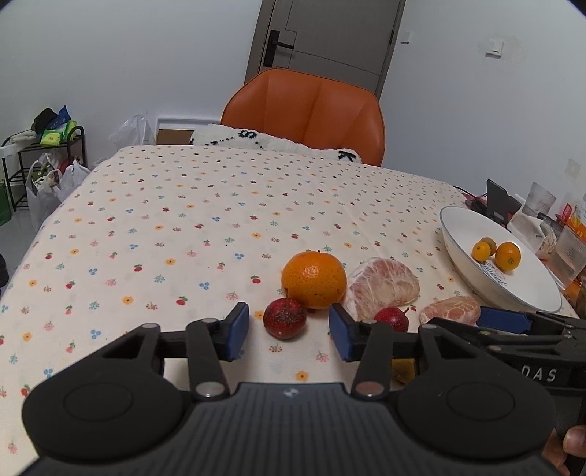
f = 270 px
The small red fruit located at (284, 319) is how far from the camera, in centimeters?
Estimated at 15.4 centimeters.
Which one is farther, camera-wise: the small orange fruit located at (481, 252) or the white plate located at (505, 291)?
The more distant is the small orange fruit.
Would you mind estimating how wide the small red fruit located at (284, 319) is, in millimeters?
Just about 26 millimeters.
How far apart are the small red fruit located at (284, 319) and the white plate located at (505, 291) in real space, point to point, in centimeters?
Straight line: 20.0 centimeters.
